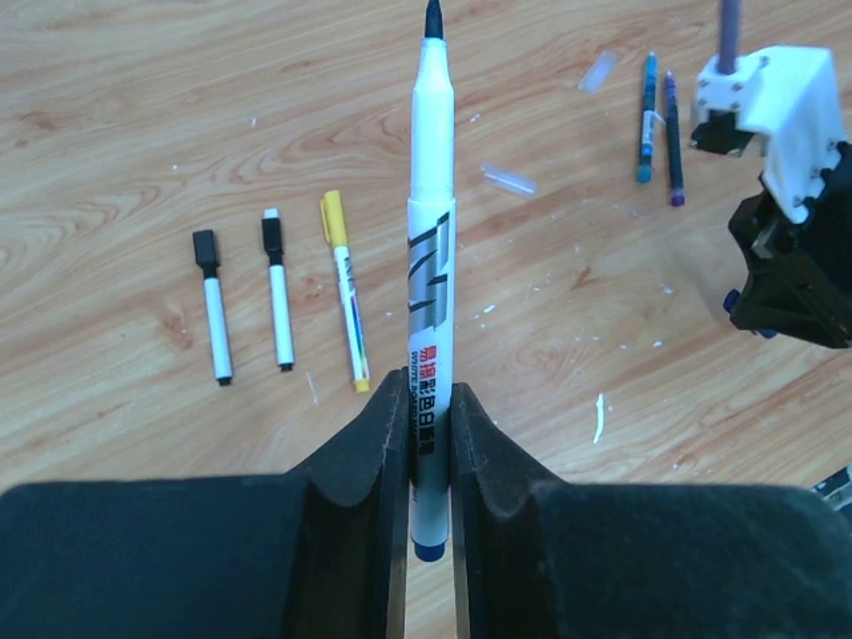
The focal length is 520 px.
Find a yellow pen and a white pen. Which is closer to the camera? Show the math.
Yellow pen: pixel (329, 205), depth ≈ 36.0 cm
White pen: pixel (430, 203), depth ≈ 10.3 cm
Depths: 10.3 < 36.0
Closer: white pen
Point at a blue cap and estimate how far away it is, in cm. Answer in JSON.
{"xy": [427, 553], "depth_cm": 13.4}
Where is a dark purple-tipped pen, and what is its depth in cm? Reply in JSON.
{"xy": [672, 127], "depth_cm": 41.3}
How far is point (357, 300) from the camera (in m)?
0.357
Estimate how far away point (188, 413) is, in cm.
32.8
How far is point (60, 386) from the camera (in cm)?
32.3
